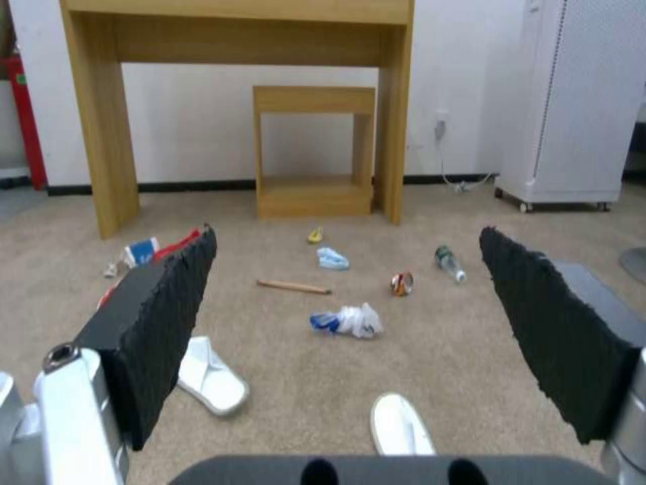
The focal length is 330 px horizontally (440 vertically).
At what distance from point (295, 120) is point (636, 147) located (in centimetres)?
251.5

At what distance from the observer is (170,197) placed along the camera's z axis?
1.91 meters

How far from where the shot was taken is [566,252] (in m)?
1.35

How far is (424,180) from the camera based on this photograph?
87.40 inches

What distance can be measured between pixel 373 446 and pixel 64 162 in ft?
6.96

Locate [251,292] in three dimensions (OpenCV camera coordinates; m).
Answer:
(-0.242, 0.128, 1.070)

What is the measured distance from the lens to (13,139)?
1945 millimetres

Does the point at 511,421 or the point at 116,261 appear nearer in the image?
the point at 511,421

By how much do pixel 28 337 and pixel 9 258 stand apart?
1.900ft

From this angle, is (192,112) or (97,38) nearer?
(97,38)

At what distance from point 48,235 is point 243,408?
51.96 inches

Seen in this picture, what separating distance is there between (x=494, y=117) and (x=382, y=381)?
197.2 centimetres

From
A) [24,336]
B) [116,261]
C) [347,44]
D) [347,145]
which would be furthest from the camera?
[347,145]

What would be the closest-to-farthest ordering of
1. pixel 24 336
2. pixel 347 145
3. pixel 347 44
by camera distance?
1. pixel 24 336
2. pixel 347 44
3. pixel 347 145

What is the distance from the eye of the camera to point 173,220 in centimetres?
159.5

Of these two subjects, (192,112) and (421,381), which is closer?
(421,381)

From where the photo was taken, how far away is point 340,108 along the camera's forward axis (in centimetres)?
156.3

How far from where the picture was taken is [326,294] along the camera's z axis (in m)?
1.07

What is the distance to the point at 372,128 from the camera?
1.61 metres

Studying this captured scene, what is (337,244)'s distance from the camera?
1397 millimetres

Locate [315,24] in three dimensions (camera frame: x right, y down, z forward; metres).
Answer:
(-0.044, -0.822, 1.613)

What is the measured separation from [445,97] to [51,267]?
7.193ft

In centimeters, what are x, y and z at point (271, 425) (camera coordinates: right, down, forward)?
(-10.8, 28.5, 65.9)
